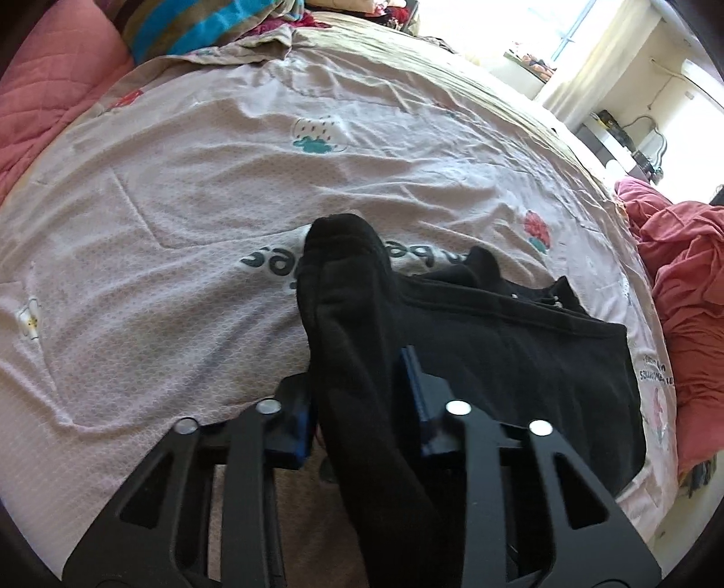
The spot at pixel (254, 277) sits 15.4 centimeters from the camera.
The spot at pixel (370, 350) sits 9.8 centimeters from the camera.
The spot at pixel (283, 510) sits 10.2 centimeters from the camera.
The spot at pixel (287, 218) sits 18.5 centimeters from the camera.
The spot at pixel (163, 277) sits 13.7 centimeters from the camera.
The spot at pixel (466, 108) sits 42.1 centimeters from the camera.
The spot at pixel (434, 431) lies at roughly 7.0 centimeters from the camera.
